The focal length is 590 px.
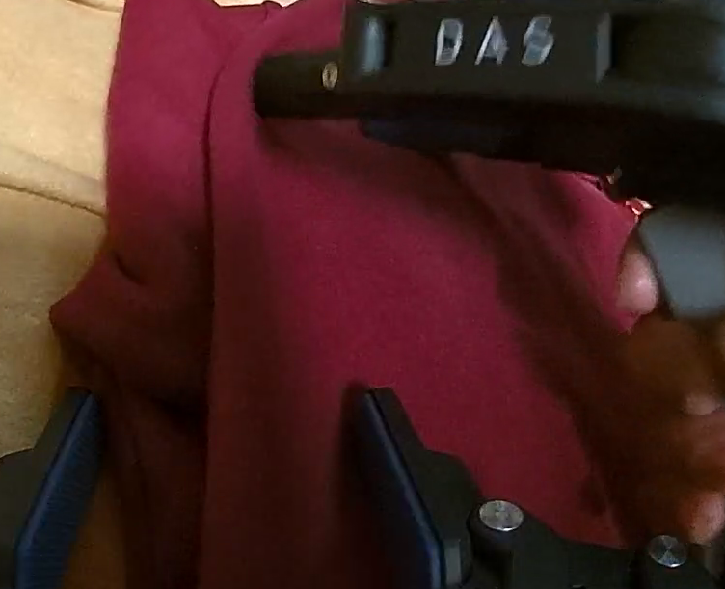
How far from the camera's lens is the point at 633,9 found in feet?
0.262

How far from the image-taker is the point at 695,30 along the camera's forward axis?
0.075 meters

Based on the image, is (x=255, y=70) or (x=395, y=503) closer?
(x=395, y=503)

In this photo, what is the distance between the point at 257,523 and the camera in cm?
10.5

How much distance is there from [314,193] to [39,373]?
8.2 centimetres

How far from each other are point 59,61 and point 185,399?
125mm

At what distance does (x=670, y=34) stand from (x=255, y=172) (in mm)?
105

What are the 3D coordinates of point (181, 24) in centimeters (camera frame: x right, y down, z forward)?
(-5.9, -9.3, 18.1)

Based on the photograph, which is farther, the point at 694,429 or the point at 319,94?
the point at 319,94

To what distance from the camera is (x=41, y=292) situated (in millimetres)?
120

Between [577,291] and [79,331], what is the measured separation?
142 millimetres

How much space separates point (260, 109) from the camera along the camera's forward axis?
16.1cm

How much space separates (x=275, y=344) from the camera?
12.3 centimetres

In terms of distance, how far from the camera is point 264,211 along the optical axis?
14.2 cm

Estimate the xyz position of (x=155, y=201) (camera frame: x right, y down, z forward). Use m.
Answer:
(-0.050, -0.023, 0.138)

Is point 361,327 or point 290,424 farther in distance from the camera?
point 361,327

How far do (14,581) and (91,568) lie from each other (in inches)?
1.49

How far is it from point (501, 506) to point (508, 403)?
63 mm

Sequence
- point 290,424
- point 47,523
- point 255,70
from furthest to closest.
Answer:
point 255,70
point 290,424
point 47,523

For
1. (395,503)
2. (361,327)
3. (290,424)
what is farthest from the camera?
(361,327)

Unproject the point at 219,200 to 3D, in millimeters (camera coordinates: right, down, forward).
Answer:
(-34, -23, 139)

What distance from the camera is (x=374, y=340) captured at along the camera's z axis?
0.137 m

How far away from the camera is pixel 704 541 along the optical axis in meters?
0.112
